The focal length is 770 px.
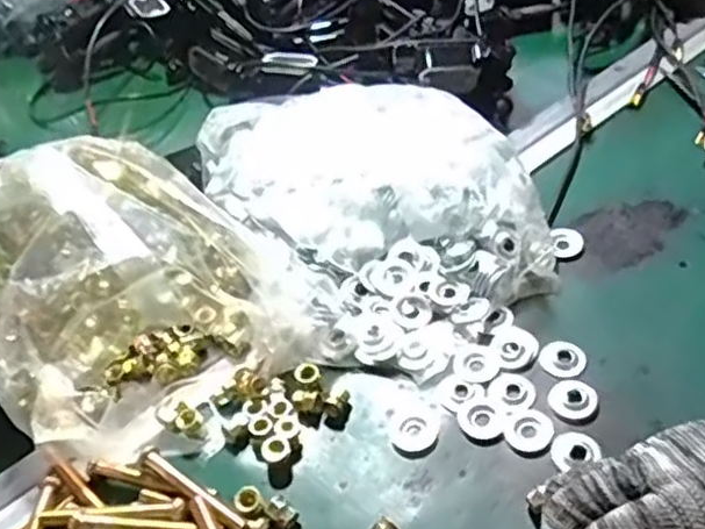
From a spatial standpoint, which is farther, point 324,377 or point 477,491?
point 324,377

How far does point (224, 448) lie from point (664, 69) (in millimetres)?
397

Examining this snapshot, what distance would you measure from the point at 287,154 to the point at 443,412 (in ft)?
0.618

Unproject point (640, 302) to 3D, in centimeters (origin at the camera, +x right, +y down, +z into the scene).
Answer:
(15.1, 2.0, 39.4)

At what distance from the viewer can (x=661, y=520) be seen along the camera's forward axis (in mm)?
191

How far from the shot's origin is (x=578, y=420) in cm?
34.9

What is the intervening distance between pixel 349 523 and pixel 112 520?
0.331 ft

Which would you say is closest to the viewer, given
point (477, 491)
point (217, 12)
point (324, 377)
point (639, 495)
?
point (639, 495)

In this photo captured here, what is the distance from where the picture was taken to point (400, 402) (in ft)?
1.224

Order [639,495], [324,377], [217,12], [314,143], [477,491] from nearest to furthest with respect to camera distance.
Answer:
[639,495]
[477,491]
[324,377]
[314,143]
[217,12]

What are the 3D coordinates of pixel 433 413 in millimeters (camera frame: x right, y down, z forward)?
(39, 71, 364)

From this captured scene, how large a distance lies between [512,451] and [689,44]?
366 millimetres

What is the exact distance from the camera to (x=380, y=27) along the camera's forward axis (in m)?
0.600

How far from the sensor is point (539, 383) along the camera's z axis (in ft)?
1.203

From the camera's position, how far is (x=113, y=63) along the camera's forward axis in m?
0.669

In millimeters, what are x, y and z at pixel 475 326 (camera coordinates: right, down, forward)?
(64, 32, 392)

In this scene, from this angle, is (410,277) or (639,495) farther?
(410,277)

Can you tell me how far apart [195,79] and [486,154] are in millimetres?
297

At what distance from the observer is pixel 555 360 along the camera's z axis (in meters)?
0.374

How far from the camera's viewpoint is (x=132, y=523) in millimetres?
326

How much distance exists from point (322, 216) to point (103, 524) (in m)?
0.189

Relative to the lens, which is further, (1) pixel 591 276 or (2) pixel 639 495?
(1) pixel 591 276

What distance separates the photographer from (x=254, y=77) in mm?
555
